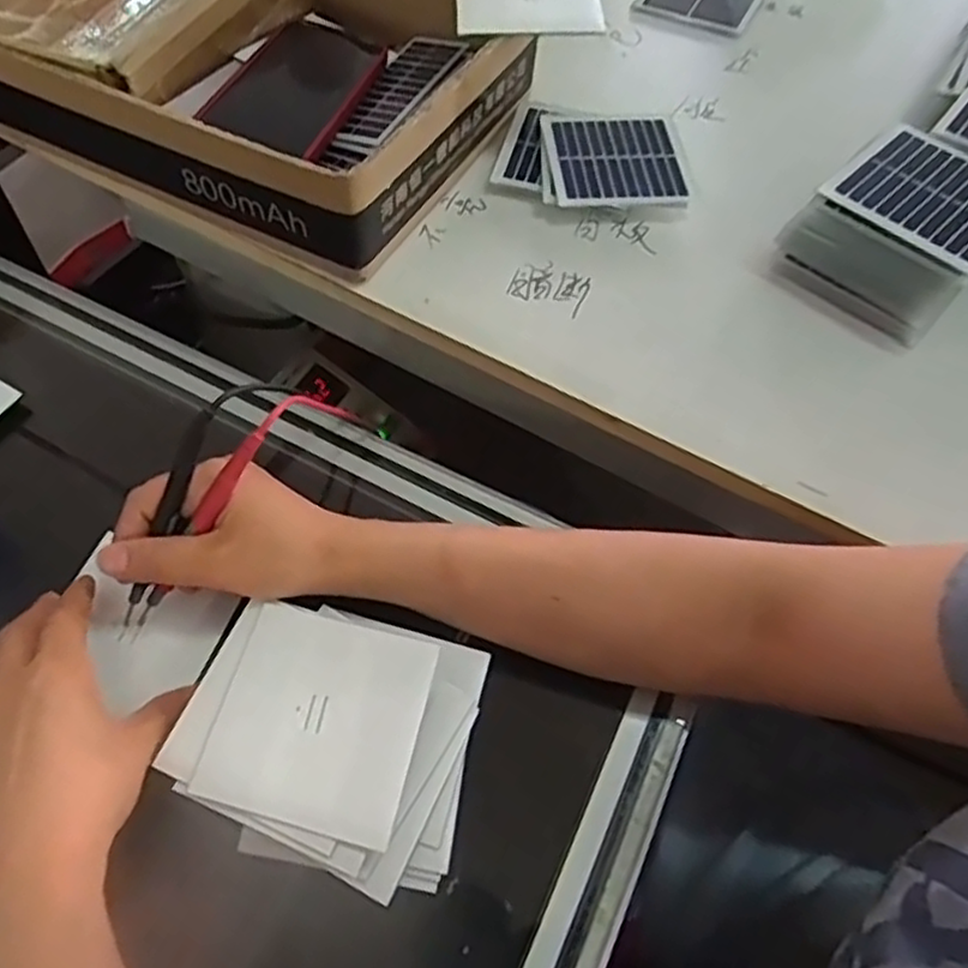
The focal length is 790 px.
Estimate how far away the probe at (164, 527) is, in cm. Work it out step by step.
Edges: (210, 404), (128, 626)
Physical span ≈ 11.7 cm
Span in the image = sqrt((210 - 128)^2 + (626 - 404)^2) = 237 px
Distance = focal length * physical span / span in the image = 790 * 11.7 / 237 = 39.0 cm
